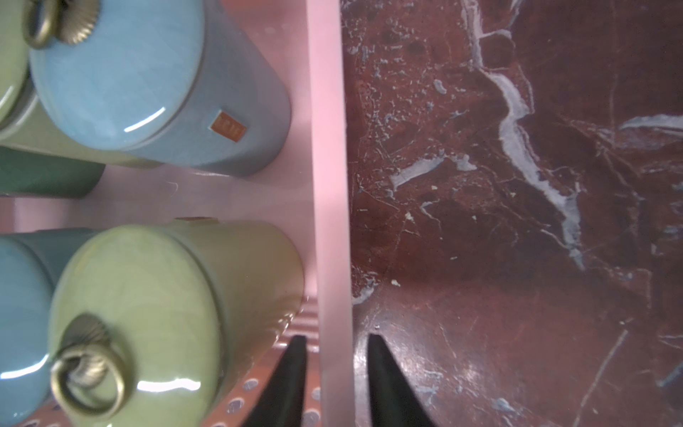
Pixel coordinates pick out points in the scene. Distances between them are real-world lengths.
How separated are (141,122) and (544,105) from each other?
0.197 m

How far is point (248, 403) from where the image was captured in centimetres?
15.3

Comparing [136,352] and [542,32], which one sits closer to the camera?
[136,352]

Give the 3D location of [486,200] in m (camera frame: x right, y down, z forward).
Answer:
(0.090, -0.005, 0.142)

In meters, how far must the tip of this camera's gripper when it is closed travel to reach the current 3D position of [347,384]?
0.020

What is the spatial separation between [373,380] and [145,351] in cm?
7.5

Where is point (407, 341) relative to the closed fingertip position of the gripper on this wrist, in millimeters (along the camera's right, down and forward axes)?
(45, 26, 55)

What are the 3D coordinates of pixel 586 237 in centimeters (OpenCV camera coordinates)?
(13.7, 1.4, 13.1)

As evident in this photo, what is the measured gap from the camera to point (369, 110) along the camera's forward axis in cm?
15.7

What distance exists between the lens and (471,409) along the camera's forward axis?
142mm

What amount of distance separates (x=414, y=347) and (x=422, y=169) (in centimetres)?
10.3

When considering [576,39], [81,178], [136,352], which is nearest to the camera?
[136,352]

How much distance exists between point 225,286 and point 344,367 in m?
0.051

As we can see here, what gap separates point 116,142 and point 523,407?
0.771 feet

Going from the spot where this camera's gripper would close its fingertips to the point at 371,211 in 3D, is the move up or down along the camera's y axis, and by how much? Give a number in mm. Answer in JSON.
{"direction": "up", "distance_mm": 50}

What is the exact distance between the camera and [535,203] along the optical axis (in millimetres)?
136

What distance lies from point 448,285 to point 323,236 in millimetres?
106

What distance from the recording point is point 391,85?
15.4cm

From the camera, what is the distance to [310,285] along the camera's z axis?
6.38 inches

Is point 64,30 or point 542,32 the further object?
point 542,32

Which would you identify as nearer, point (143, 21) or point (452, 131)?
point (143, 21)

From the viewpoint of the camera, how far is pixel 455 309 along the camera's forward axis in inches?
5.70

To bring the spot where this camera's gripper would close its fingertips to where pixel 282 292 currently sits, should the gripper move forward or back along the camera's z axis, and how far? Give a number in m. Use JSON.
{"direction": "forward", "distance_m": 0.036}

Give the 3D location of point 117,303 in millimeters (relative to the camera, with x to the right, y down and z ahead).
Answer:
(-73, 29, 80)

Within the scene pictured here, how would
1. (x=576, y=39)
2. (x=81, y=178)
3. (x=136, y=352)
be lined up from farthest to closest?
(x=81, y=178), (x=576, y=39), (x=136, y=352)

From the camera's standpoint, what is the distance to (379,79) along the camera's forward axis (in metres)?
0.156

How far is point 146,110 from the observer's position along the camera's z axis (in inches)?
3.38
